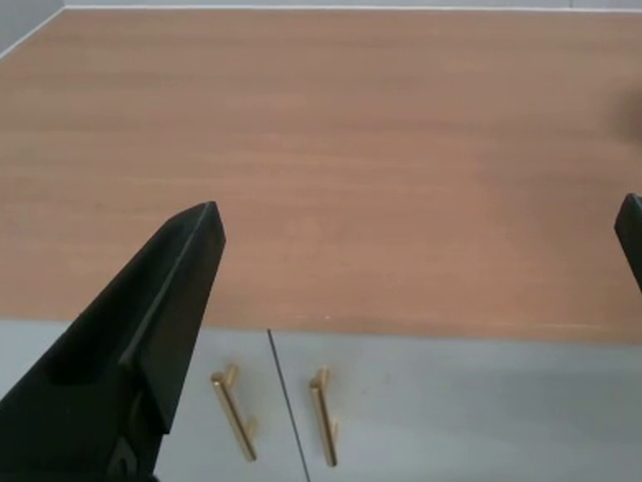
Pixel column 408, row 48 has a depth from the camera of 26.9 in.
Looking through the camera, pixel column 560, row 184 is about 18.4 in away.
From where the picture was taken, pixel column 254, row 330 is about 15.2 in away.
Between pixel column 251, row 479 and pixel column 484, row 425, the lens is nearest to pixel column 484, row 425.
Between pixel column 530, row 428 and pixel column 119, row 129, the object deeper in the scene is pixel column 119, row 129.
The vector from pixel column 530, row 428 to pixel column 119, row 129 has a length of 20.0 in.
